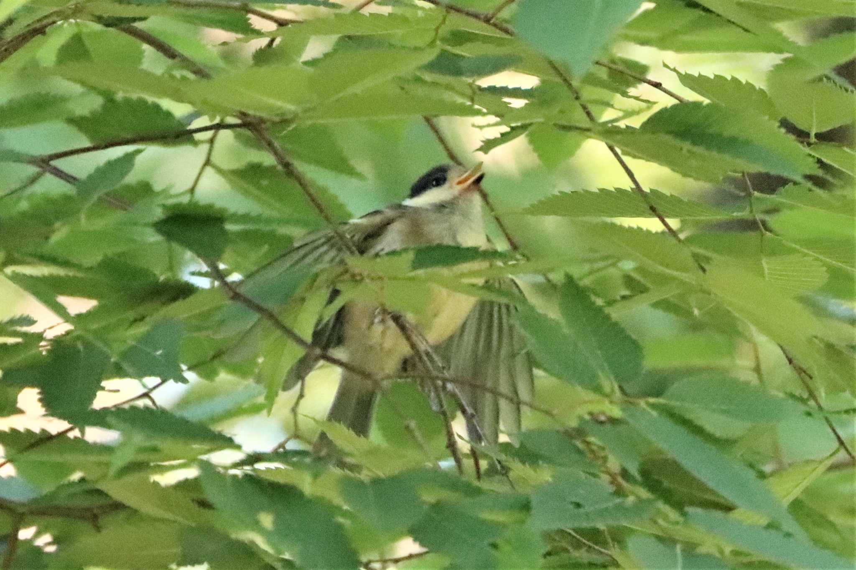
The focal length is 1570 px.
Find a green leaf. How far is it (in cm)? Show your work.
Pixel: (622, 205)
Endpoints: (525, 209), (730, 215)
Apparent size = √((730 − 525)² + (215 − 209)²) = 205 px
Real size ≈ 6.5 cm
Depth = focal length × real size / apparent size = 1570 × 6.5 / 205 = 49.8 cm
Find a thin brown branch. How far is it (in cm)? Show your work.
Pixel: (619, 156)
Endpoints: (549, 59), (701, 271)
Apparent size = √((701 − 549)² + (271 − 59)²) = 261 px
Real size ≈ 8.2 cm
Depth = focal length × real size / apparent size = 1570 × 8.2 / 261 = 49.3 cm
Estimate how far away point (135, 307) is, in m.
0.520
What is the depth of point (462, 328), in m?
0.725
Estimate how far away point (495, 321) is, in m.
0.719
